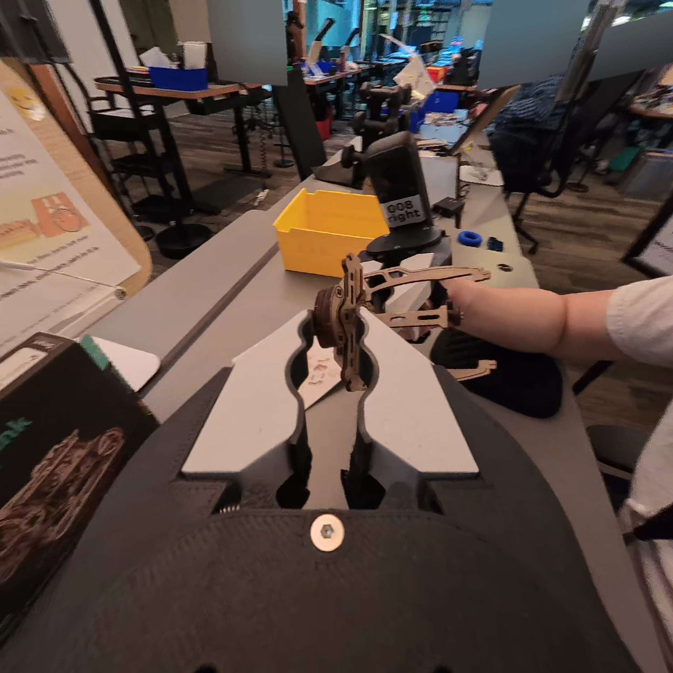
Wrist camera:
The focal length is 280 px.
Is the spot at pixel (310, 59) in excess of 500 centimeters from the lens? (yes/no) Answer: no
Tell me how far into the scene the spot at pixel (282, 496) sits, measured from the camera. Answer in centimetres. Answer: 30.3 centimeters
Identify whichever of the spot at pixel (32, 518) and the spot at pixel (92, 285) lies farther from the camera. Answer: the spot at pixel (92, 285)
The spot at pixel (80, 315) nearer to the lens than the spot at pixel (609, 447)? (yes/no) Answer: yes
